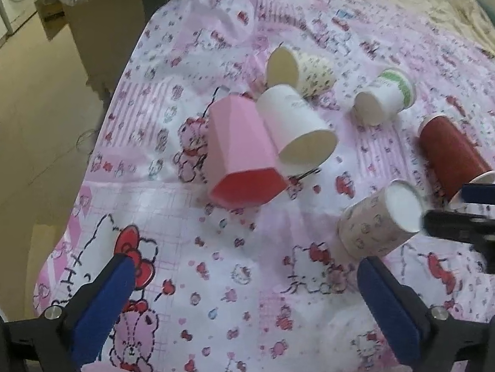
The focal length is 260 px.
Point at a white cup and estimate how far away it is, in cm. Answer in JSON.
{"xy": [295, 125], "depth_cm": 23.7}
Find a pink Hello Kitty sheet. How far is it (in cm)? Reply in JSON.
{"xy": [244, 291], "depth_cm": 20.7}
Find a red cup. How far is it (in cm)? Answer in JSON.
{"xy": [453, 160], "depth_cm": 26.6}
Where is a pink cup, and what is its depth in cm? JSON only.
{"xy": [240, 151], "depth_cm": 20.6}
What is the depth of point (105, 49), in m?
0.666
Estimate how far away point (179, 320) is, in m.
0.177
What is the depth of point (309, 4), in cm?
50.7
